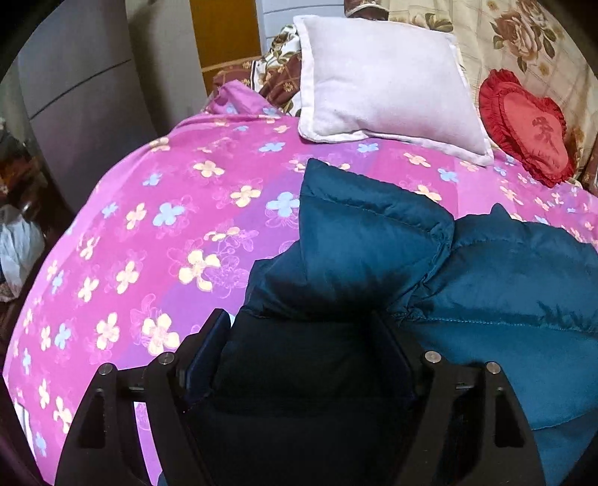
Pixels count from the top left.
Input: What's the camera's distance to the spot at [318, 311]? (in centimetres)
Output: 11.9
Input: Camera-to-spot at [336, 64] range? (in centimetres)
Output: 32.3
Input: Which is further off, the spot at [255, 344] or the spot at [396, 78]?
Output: spot at [396, 78]
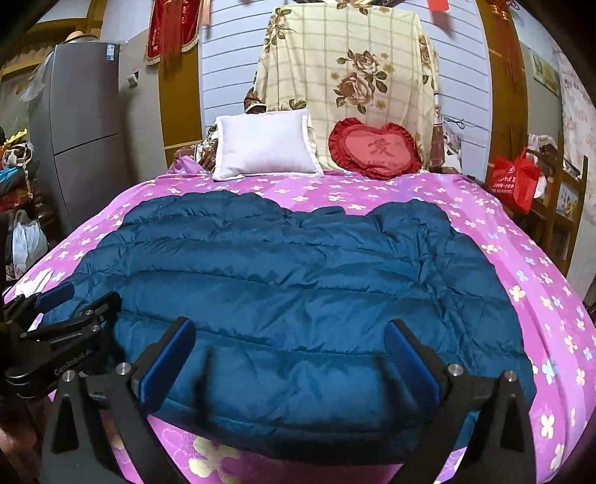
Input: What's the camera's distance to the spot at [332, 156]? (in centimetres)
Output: 98.8
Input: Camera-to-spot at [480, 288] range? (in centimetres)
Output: 14.9
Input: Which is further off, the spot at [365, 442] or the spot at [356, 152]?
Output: spot at [356, 152]
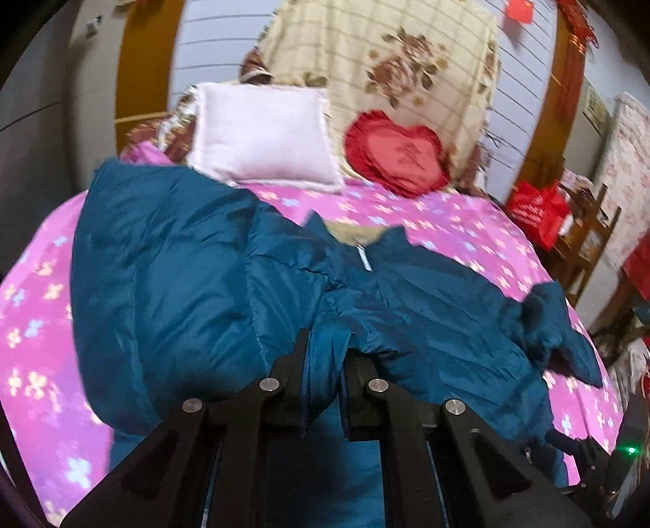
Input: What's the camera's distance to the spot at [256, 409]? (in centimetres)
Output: 6.2
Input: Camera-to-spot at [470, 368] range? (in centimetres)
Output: 25.4
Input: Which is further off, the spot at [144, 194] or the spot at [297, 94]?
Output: spot at [297, 94]
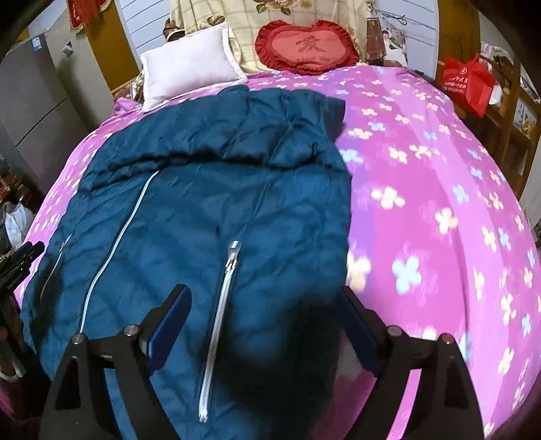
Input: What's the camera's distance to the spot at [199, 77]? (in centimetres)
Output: 58.4
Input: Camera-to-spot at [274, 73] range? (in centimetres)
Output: 66.3
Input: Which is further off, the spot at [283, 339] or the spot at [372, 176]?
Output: spot at [372, 176]
